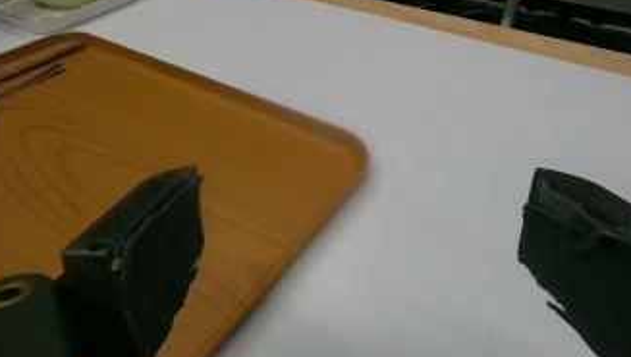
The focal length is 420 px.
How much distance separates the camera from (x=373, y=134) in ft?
1.053

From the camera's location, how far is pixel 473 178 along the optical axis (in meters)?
0.283

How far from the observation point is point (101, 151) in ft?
1.002

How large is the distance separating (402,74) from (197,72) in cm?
19.2

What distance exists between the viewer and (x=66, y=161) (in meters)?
0.298

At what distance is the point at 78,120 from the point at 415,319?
294 millimetres

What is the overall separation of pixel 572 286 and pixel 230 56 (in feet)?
1.283

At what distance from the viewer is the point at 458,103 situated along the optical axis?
0.350 m

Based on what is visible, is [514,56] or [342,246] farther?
[514,56]

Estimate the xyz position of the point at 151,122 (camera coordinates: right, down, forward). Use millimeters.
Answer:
(-129, -44, 331)

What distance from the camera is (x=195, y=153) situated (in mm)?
302

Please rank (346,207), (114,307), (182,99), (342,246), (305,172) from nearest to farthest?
(114,307), (342,246), (346,207), (305,172), (182,99)

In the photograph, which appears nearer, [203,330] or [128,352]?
[128,352]

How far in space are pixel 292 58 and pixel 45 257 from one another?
27.1cm

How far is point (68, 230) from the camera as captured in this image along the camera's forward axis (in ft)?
0.823

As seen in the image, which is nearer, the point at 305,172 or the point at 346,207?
the point at 346,207

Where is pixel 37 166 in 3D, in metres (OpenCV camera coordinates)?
(-0.194, -0.008, 0.294)

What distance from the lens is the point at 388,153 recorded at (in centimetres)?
30.4

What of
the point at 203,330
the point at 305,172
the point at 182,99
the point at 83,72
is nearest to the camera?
the point at 203,330

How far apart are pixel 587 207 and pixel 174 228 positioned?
0.075 m

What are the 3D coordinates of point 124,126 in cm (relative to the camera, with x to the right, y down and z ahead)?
(-14.9, -4.1, 32.7)

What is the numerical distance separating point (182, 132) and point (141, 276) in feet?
0.871

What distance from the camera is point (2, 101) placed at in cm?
35.9
